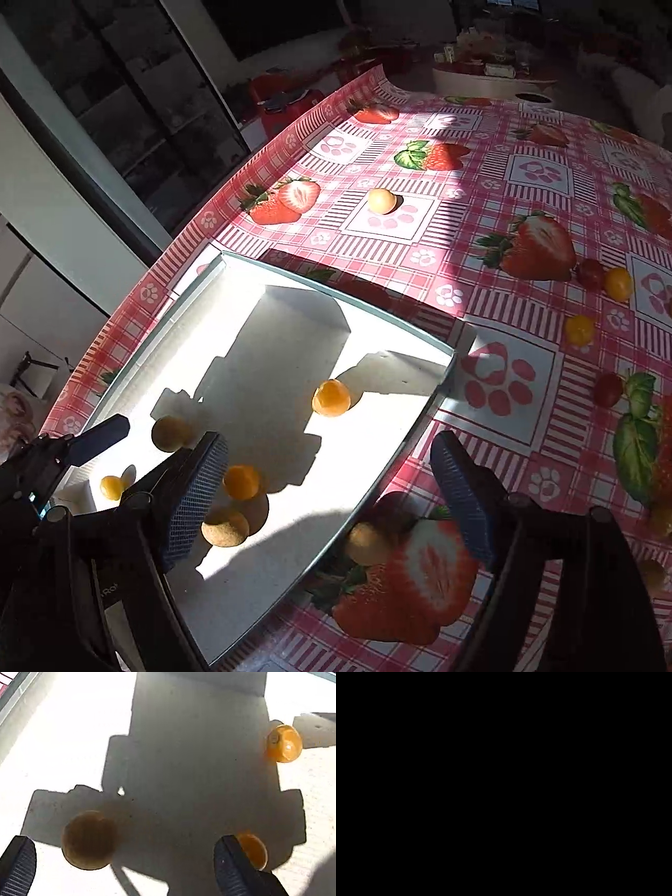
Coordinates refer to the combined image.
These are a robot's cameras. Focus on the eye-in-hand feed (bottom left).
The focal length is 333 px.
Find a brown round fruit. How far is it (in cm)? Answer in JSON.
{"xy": [90, 840], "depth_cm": 13.7}
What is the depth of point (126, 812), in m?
0.164
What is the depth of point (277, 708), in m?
0.200
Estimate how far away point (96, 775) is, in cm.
17.7
